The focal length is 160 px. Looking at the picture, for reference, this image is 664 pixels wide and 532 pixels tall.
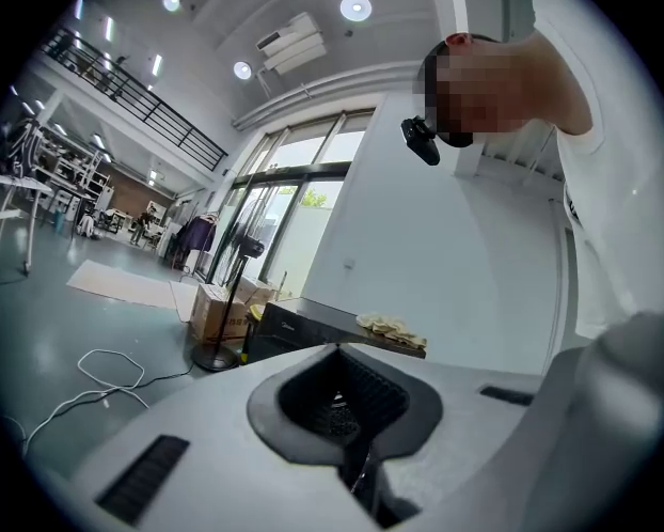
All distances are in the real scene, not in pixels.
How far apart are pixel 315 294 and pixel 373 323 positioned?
957 millimetres

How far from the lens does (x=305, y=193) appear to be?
2.503m

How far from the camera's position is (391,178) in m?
1.541

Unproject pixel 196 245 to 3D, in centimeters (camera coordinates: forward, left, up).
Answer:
(291.3, 293.8, 44.7)

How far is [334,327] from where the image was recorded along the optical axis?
0.520m

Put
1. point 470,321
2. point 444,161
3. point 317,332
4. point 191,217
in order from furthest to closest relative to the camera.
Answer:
point 191,217
point 444,161
point 470,321
point 317,332

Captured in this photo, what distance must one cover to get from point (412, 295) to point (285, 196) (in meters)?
2.572

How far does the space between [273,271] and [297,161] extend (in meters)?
2.297

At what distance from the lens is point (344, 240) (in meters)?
1.579

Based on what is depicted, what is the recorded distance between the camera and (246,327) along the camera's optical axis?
1.655 m

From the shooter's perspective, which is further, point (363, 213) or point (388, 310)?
point (363, 213)

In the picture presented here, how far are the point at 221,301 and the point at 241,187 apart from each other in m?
3.509

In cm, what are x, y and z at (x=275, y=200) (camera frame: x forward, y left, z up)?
(277.8, 103.9, 121.4)

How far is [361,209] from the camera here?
1.590 meters

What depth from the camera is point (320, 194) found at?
2.358 meters

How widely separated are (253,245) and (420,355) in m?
1.340

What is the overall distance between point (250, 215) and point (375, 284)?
2.683 meters

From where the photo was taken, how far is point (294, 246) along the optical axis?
230.3 cm

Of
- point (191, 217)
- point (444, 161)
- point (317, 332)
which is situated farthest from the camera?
point (191, 217)

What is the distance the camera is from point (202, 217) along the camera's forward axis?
9.501ft

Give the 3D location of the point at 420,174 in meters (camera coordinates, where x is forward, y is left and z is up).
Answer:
(1.418, -0.913, 0.952)

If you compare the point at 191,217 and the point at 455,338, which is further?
the point at 191,217

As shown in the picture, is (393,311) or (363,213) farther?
(363,213)
